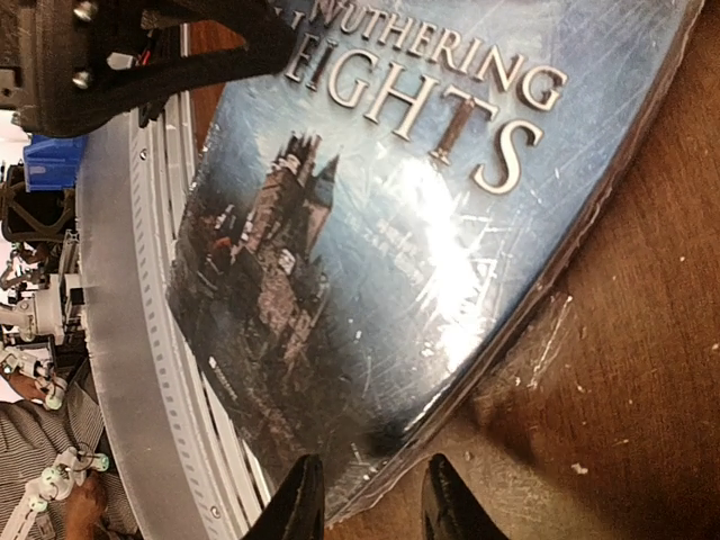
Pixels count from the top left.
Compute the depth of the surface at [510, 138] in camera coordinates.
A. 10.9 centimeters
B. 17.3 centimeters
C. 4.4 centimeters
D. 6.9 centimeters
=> D
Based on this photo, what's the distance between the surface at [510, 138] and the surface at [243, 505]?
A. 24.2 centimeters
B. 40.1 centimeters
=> A
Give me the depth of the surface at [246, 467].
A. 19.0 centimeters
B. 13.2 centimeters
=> A
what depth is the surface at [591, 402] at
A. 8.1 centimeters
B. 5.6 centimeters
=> A
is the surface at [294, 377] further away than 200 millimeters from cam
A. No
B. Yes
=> A
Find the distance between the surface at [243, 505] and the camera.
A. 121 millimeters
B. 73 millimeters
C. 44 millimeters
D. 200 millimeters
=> D
